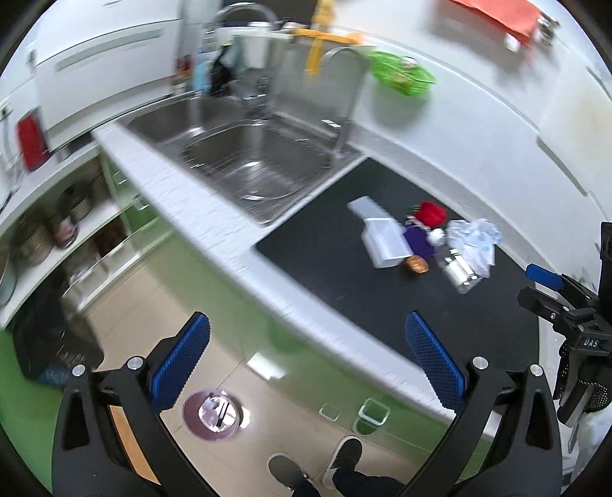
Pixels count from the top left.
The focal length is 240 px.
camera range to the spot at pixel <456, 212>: 0.538 m
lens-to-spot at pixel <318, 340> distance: 0.274 m
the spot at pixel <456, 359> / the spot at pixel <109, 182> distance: 1.111 m
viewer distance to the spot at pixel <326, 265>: 0.341 m
